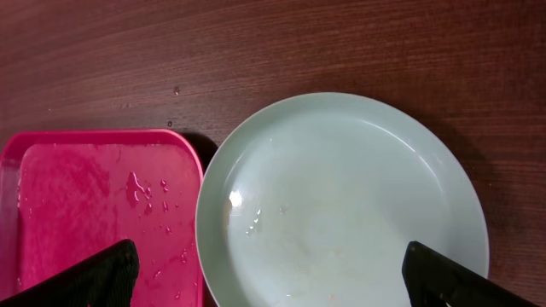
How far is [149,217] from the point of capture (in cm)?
26.3

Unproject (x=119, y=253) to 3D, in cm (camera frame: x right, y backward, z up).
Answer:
(-4.6, -8.4, -3.1)

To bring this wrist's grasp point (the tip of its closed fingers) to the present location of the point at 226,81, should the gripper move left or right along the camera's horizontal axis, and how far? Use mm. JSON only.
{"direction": "left", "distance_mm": 38}

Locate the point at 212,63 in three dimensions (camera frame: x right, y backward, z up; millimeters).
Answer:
(-52, -248, 80)

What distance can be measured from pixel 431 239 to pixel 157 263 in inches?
9.01

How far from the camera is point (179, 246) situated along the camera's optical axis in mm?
250

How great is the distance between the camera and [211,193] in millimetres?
217

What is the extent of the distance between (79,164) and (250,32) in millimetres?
233

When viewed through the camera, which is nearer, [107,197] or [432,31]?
[432,31]

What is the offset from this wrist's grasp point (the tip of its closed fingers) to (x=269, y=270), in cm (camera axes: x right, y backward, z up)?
(-0.1, -11.8, -5.7)

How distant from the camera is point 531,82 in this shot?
16.6 centimetres

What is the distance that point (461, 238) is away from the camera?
16.3cm

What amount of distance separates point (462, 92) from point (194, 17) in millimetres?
228

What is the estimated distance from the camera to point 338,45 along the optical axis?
20.8cm

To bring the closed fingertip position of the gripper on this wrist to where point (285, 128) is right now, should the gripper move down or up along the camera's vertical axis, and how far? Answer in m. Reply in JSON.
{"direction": "up", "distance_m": 0.053}

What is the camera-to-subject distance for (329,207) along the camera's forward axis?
0.653 feet

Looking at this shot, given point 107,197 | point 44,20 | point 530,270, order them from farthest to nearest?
point 44,20
point 107,197
point 530,270

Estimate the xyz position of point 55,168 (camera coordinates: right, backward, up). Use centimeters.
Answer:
(-24.6, -31.4, -1.8)

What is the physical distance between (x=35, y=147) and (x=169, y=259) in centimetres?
22.8

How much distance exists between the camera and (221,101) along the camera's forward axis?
0.798ft

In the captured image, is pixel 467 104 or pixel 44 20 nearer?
pixel 467 104

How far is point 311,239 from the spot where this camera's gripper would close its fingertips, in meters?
0.116

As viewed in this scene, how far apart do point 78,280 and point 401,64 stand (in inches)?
8.18

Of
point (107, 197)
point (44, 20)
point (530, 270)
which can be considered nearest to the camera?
point (530, 270)

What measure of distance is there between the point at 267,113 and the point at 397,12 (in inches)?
4.58

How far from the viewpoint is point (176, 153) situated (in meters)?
0.255

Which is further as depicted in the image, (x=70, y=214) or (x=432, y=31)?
(x=70, y=214)
